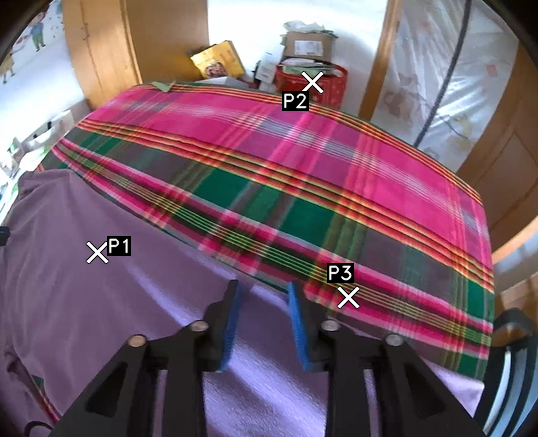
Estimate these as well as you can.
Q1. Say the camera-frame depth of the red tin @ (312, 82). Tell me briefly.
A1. About 721 millimeters.

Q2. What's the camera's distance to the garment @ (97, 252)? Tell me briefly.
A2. Roughly 129 millimeters from the viewpoint.

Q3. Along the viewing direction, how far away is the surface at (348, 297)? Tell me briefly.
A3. The surface at (348, 297) sits about 127 millimeters away.

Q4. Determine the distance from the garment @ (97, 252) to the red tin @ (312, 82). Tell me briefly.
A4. About 892 millimeters, straight-line.

